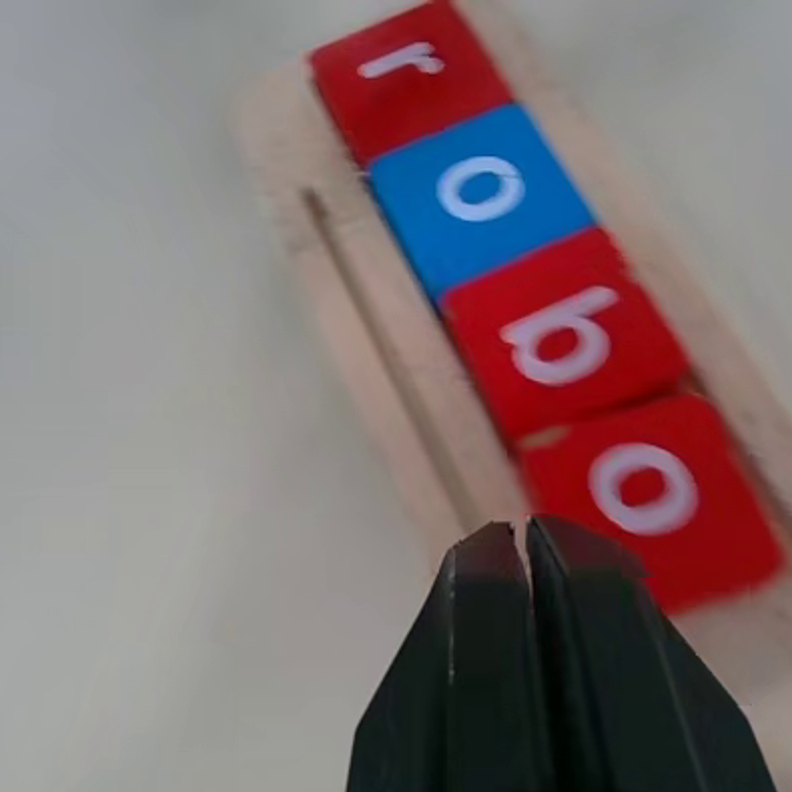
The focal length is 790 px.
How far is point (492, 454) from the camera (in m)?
0.127
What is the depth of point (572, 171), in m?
0.144
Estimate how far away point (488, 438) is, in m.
0.128
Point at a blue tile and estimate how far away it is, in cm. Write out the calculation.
Position in the image: (478, 195)
Opposite edges: (397, 234), (553, 158)
Span in pixels = sqrt((553 - 397)^2 + (234 - 158)^2) = 174 px
True span: about 3.2 cm
Depth = focal length * true span / span in pixels = 790 * 3.2 / 174 = 14.5 cm
